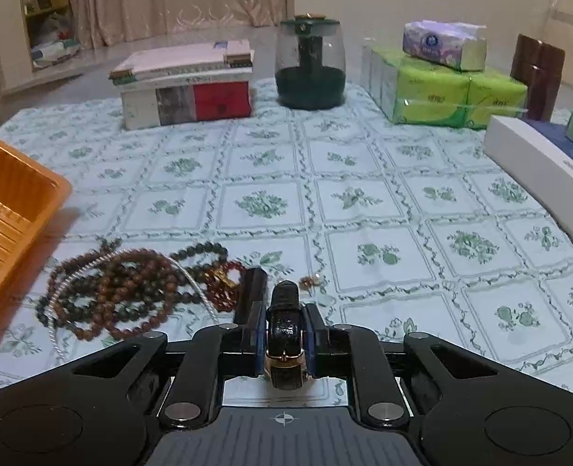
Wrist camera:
Tell me if point [202, 209] is beyond 76 centimeters from the camera.
A: Yes
B: No
Answer: B
distance from camera to point [105, 171]?
A: 40.7 centimeters
B: 173.0 centimeters
C: 83.9 centimeters
Answer: A
Compared with point [447, 9], is point [214, 46] closer to the camera?
A: No
B: Yes
Answer: B
Please report the distance between the lens and point [322, 47].
A: 74.5 centimeters
B: 164.1 centimeters
C: 110.6 centimeters
D: 50.2 centimeters
Answer: D
